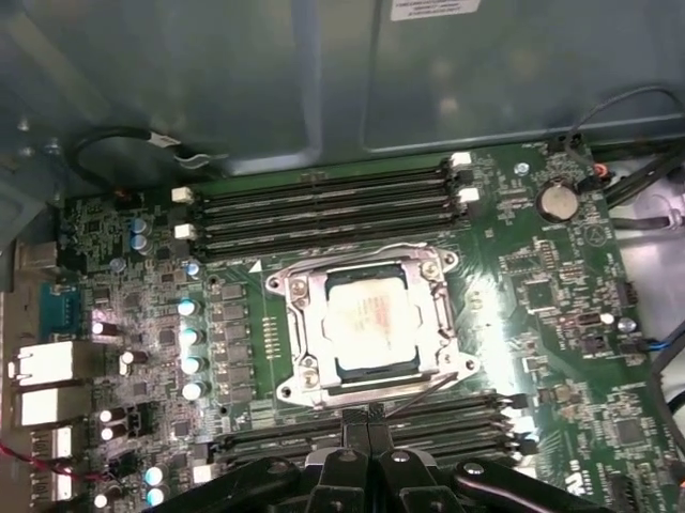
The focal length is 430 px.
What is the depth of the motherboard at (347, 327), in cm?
22.0
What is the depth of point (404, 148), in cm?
23.6
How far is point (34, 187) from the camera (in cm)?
17.6
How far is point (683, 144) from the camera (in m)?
0.254
